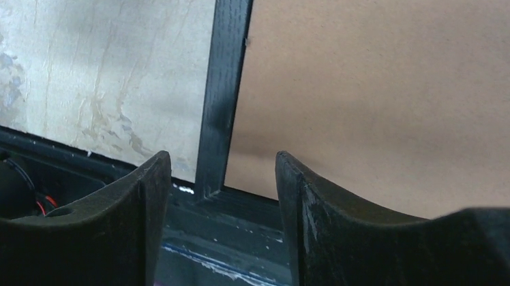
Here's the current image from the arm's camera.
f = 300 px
how far do I still have to push forward to be even with the brown backing board seen at x=374, y=91
(Unit: inches)
1 in
How far left or right should I steer the arm to line up with the brown backing board seen at x=374, y=91?
(1) 3 in left
(2) 3 in right
2
